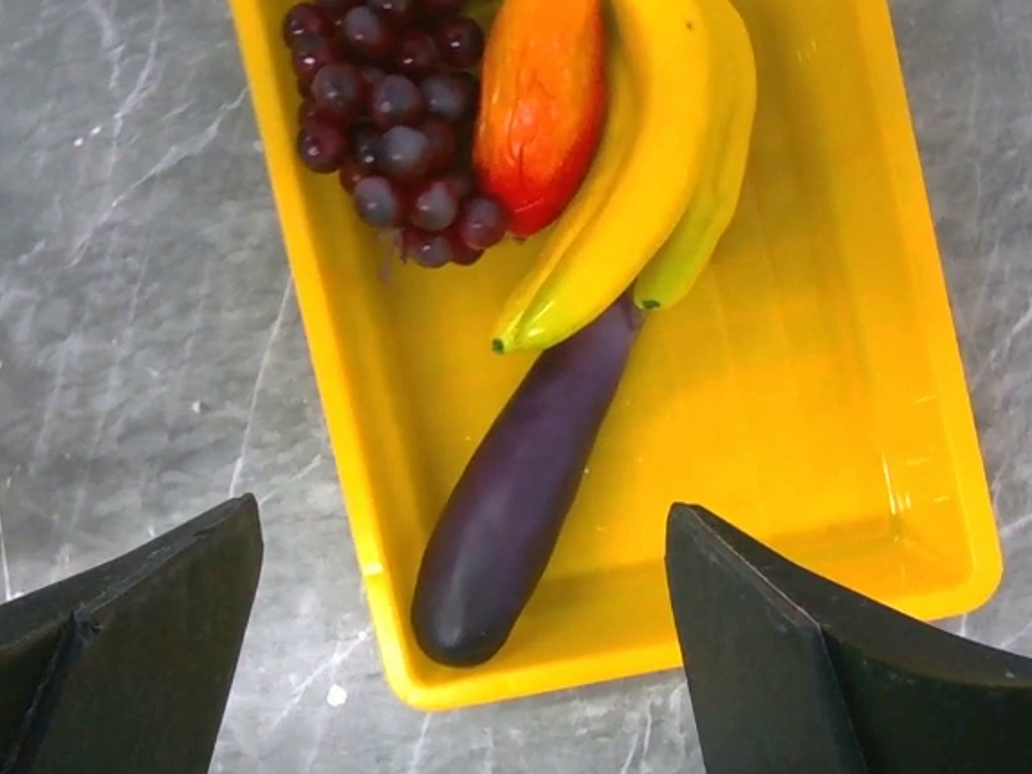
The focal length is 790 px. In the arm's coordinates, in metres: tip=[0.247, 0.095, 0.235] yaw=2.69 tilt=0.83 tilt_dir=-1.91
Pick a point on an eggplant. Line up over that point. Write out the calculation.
Eggplant: at (504, 513)
Where the gripper would land: (538, 441)
Gap right in the picture ≈ -0.014 m
Gap up in the picture ≈ -0.029 m
Picture right, in the arm's axes = (cos(yaw), sin(yaw)) = (cos(2.69), sin(2.69)) = (-0.900, 0.436)
Picture up, in the arm's axes = (-sin(yaw), cos(yaw)) = (-0.436, -0.900)
Move = gap right * picture right + gap up * picture up = -0.014 * (-0.900, 0.436) + (-0.029) * (-0.436, -0.900) = (0.025, 0.020) m
New position = tip + move = (0.247, 0.095) + (0.025, 0.020) = (0.272, 0.115) m
Length of the move = sqrt(0.025^2 + 0.020^2) = 0.032 m
Lined up before moving (within 0.02 m)? 0.032 >= 0.02, so no
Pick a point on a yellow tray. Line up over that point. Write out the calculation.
Yellow tray: at (791, 421)
Where the gripper would land: (538, 441)
Gap right in the picture ≈ 0.113 m
Gap up in the picture ≈ 0.007 m
Picture right, in the arm's axes = (cos(yaw), sin(yaw)) = (cos(2.69), sin(2.69)) = (-0.900, 0.436)
Picture up, in the arm's axes = (-sin(yaw), cos(yaw)) = (-0.436, -0.900)
Move = gap right * picture right + gap up * picture up = 0.113 * (-0.900, 0.436) + 0.007 * (-0.436, -0.900) = (-0.105, 0.043) m
New position = tip + move = (0.247, 0.095) + (-0.105, 0.043) = (0.142, 0.138) m
Length of the move = sqrt((-0.105)^2 + 0.043^2) = 0.113 m
Lined up before moving (within 0.02 m)? 0.113 >= 0.02, so no
